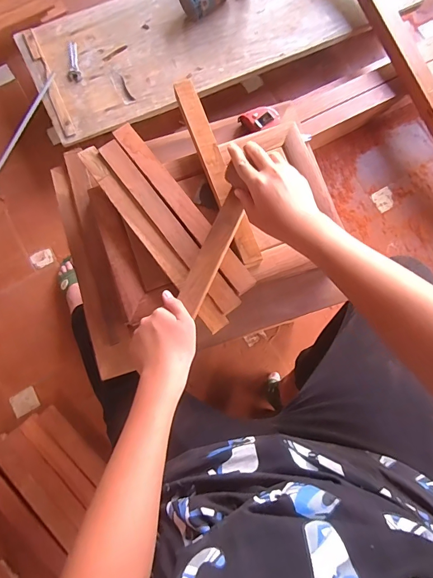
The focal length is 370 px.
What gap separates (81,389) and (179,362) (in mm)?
756

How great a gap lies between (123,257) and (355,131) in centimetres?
102.4

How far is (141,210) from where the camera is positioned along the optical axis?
57.1 centimetres

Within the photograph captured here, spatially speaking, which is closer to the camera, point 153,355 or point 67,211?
point 153,355

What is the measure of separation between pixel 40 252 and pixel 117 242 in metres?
0.695

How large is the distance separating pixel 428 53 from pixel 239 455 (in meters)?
1.449

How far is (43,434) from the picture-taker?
102.0 centimetres

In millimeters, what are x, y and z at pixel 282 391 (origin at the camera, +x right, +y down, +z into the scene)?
(169, 261, 934)

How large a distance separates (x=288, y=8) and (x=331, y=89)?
1.060ft

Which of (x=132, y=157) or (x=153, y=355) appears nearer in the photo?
(x=153, y=355)

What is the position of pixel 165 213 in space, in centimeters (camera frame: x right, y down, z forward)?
(-7.9, -11.8, 57.0)

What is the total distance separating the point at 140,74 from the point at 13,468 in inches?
47.75

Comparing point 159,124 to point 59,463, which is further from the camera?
point 159,124

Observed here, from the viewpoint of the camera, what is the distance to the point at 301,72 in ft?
4.155

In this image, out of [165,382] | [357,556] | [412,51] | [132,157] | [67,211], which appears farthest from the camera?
[412,51]

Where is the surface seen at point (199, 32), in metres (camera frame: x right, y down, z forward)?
(-0.054, -0.815, 1.170)

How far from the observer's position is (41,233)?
1.225 meters

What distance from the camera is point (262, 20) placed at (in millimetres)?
1209

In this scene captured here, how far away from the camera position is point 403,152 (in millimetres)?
1250

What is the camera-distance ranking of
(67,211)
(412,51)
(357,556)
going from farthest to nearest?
(412,51)
(67,211)
(357,556)

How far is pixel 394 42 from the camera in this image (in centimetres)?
115.0

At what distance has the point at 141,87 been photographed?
1152 millimetres

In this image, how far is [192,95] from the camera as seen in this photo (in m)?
0.609
